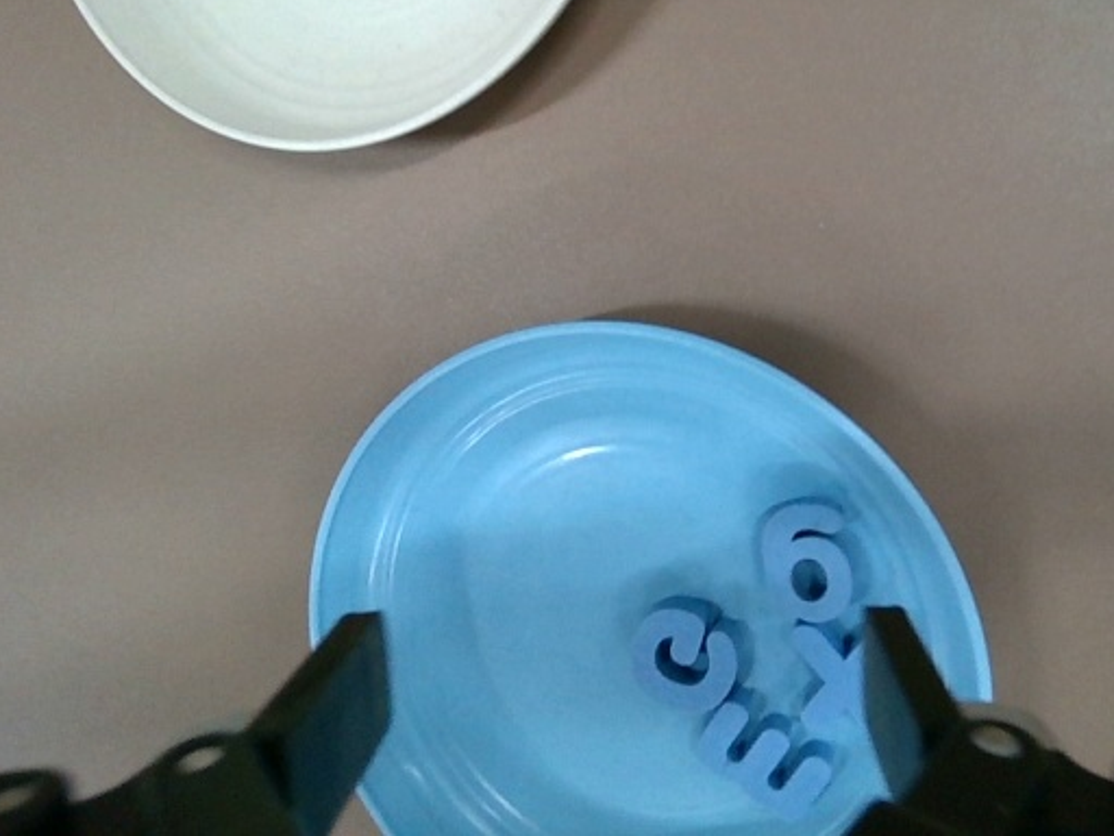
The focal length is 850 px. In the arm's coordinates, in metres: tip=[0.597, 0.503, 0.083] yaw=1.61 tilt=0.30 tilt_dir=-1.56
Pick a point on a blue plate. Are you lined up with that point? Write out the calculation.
Blue plate: at (571, 477)
Where the gripper would land: (720, 502)
Gap right in the image: about -0.045 m
Gap up in the image: about 0.004 m
Image right, in the arm's axes = (cos(yaw), sin(yaw)) = (cos(1.61), sin(1.61)) = (-0.039, 0.999)
Image up, in the arm's axes = (-sin(yaw), cos(yaw)) = (-0.999, -0.039)
Move = gap right * image right + gap up * image up = -0.045 * (-0.039, 0.999) + 0.004 * (-0.999, -0.039) = (-0.002, -0.045) m
Goal = tip + move = (0.597, 0.503) + (-0.002, -0.045) = (0.595, 0.458) m
Distance to move = sqrt((-0.002)^2 + (-0.045)^2) = 0.045 m
Lined up (within 0.02 m)? 0.045 >= 0.02, so no
